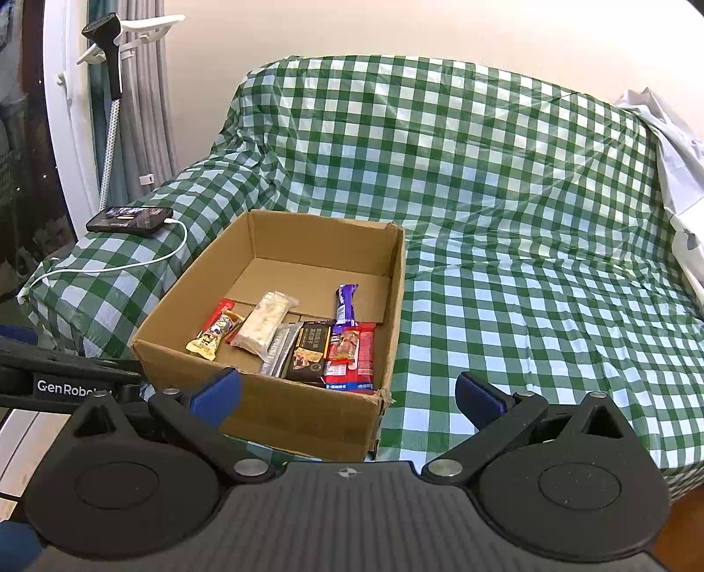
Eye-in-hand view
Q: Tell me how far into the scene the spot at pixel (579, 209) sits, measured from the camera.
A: 677 mm.
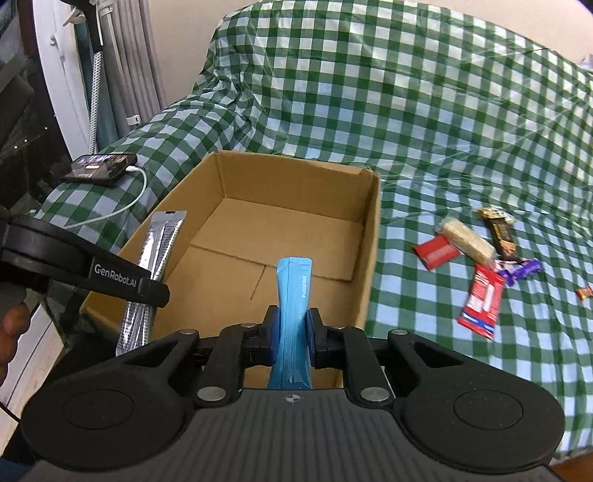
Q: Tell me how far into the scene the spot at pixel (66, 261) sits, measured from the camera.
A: 93 mm.
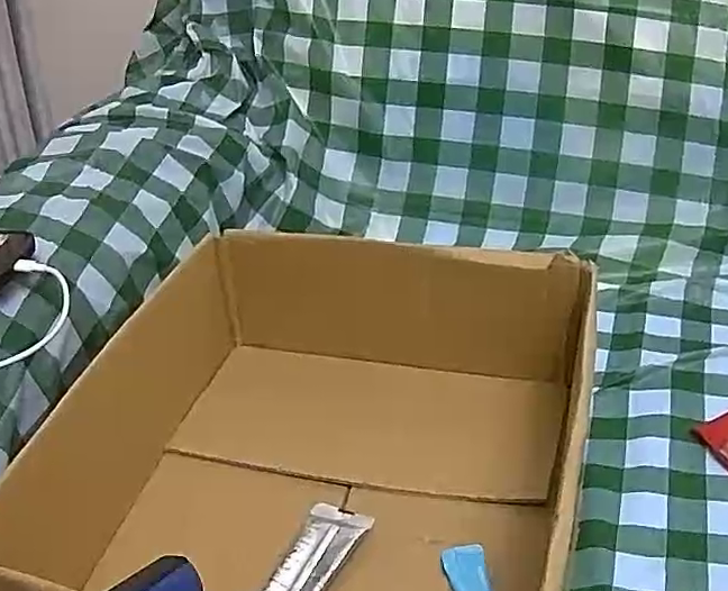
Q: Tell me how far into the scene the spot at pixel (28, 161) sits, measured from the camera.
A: 690 mm.
